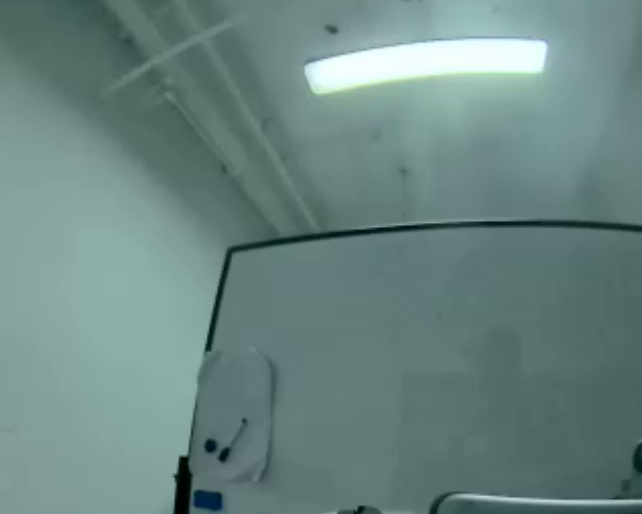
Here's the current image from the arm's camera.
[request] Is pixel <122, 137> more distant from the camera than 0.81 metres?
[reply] yes
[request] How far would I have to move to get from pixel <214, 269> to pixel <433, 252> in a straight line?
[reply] 2.32 metres
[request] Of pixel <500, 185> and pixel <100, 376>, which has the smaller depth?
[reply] pixel <100, 376>
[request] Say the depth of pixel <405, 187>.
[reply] 3.07 metres
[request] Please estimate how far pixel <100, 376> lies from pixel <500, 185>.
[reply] 3.53 metres
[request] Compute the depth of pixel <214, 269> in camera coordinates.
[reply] 2.67 metres
